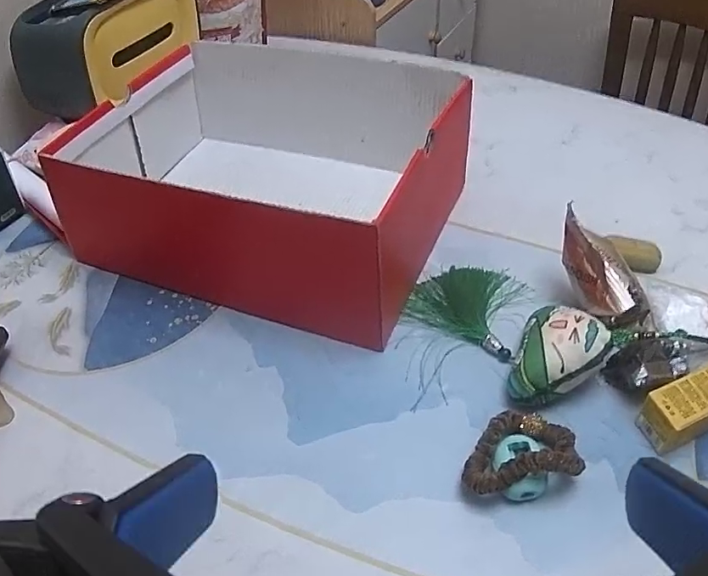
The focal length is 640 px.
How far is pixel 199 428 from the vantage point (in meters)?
0.389

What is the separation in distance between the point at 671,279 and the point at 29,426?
50.0 cm

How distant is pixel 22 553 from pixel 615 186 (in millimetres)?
584

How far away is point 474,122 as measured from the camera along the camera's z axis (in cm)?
64.7

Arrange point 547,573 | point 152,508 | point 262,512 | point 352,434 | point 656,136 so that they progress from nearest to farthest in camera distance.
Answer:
point 152,508
point 547,573
point 262,512
point 352,434
point 656,136

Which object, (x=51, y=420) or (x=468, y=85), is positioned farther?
(x=468, y=85)

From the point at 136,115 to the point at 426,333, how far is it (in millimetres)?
322

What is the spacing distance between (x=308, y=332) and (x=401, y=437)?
10.8 centimetres

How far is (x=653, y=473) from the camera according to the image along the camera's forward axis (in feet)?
0.391

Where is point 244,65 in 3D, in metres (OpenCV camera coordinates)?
(-0.106, -0.209, 0.570)

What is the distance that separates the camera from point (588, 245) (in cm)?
40.7

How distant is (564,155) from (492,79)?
177 mm

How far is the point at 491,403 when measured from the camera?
394mm

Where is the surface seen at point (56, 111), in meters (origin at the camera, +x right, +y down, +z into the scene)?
(-0.346, -0.203, 0.656)

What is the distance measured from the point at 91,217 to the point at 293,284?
0.582ft

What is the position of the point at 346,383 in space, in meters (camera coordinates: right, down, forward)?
(-0.005, 0.062, 0.411)

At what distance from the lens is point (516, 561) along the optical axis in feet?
1.032

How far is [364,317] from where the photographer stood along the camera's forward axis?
0.410 m

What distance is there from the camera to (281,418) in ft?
1.291

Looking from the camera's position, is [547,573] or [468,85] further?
[468,85]

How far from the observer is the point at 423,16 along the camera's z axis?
97.7 cm

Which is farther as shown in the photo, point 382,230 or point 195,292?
point 195,292

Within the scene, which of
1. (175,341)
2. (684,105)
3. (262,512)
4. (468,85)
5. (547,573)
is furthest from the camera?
(684,105)
